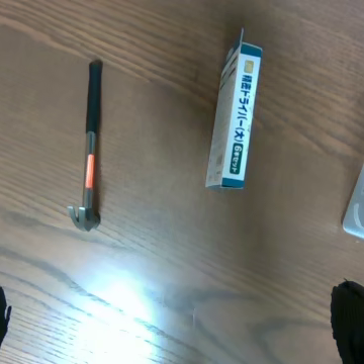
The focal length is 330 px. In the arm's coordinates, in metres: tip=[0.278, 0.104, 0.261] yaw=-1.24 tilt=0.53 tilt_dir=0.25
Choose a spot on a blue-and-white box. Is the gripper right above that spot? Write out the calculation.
Blue-and-white box: pixel (235, 114)
Where the gripper would land: (158, 230)
Offset right in the picture ≈ 0.070 m
Offset up in the picture ≈ 0.110 m
Picture right, in the arm's axes = (cos(yaw), sin(yaw)) = (cos(-1.24), sin(-1.24)) = (0.325, -0.946)
Picture up, in the arm's axes = (-sin(yaw), cos(yaw)) = (0.946, 0.325)
Move = offset right × picture right + offset up × picture up = 0.070 × (0.325, -0.946) + 0.110 × (0.946, 0.325) = (0.127, -0.030) m
Target = tip + move = (0.278, 0.104) + (0.127, -0.030) = (0.405, 0.074) m
Length of the move = √(0.127² + (-0.030)²) = 0.130 m
Lined up (within 0.02 m)? 0.130 ≥ 0.02, so no
